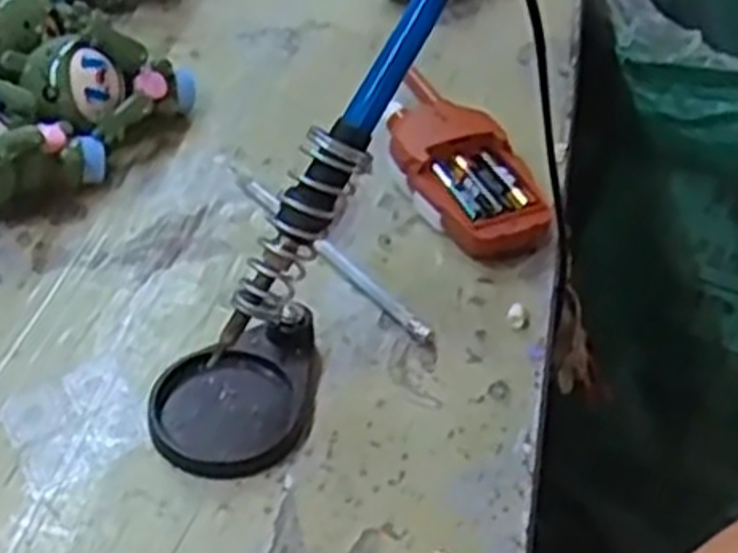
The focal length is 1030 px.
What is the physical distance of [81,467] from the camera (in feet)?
1.436

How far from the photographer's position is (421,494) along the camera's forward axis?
43.5 centimetres

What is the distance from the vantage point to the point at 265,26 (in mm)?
702

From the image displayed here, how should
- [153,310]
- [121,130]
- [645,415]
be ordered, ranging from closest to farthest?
[153,310], [121,130], [645,415]

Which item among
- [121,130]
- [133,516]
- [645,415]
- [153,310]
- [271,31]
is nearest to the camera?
[133,516]

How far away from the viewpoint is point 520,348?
1.633 feet

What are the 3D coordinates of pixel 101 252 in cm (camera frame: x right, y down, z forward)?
(-13.8, -1.2, 53.3)

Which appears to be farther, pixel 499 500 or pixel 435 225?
pixel 435 225

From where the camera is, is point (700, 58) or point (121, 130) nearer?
point (121, 130)

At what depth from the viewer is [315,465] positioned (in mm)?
443

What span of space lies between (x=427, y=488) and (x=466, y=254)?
0.148m

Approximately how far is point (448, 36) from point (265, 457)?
38.0cm

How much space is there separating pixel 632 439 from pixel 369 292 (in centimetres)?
46.3

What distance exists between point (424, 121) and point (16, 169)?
220 millimetres

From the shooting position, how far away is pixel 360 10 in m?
0.726

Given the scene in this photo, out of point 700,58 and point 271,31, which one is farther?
point 700,58

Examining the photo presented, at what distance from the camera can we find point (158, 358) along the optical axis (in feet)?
1.590

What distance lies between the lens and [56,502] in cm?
42.4

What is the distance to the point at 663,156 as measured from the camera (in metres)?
0.812

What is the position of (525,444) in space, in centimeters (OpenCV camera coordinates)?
(7.0, 7.5, 45.4)

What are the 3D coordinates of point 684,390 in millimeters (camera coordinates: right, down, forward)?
(270, 98, 873)

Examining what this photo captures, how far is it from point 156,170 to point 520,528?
298 mm

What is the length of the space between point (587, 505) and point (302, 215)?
1.982 feet
